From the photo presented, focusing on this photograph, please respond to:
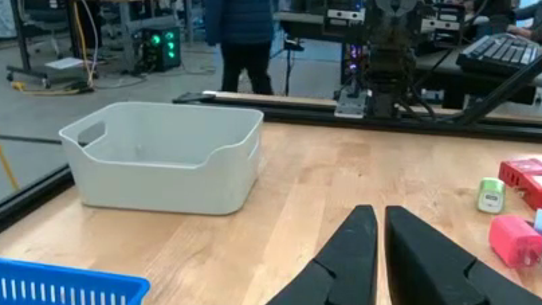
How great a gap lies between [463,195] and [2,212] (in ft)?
1.728

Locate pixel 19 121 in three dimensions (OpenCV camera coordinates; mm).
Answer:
(-1543, -195, 2952)

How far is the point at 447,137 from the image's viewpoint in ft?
2.412

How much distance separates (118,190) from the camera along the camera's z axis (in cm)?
51.1

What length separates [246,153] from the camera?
49.4cm

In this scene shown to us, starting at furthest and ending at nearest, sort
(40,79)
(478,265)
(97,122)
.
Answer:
(40,79) → (97,122) → (478,265)

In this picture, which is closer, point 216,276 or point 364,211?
point 364,211

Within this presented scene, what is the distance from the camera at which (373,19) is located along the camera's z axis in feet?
1.770

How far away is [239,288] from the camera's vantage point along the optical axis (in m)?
0.396

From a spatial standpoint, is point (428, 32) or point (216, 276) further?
point (428, 32)

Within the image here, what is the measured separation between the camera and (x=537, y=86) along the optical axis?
0.827 meters

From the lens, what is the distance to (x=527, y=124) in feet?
2.475

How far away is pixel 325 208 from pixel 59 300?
11.25 inches

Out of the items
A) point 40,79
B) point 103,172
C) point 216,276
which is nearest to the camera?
point 216,276

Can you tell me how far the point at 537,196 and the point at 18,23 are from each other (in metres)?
3.895

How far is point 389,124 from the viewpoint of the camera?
75.3cm

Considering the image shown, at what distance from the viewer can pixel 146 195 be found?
506 millimetres

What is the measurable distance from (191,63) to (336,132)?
3835mm

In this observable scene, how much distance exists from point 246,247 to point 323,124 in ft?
1.264

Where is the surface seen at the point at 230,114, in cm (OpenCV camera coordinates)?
(-5.2, -5.1, 60.1)

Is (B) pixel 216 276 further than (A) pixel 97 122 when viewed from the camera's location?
No

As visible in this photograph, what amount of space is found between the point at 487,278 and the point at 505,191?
504mm

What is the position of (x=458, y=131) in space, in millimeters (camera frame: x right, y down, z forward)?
(335, -38, 737)
